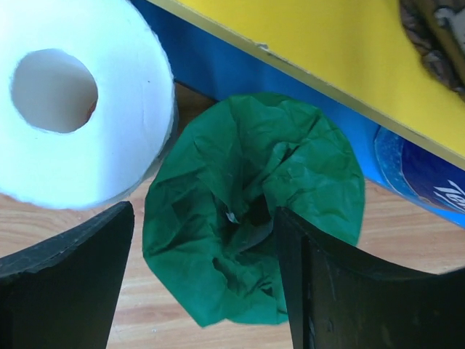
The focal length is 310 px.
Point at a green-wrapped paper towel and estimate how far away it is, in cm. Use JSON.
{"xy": [259, 158], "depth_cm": 14.4}
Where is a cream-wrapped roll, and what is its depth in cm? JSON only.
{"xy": [49, 114], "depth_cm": 15.1}
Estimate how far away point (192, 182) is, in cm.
14.0
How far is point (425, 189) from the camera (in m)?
0.227
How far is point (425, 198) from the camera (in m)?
0.240
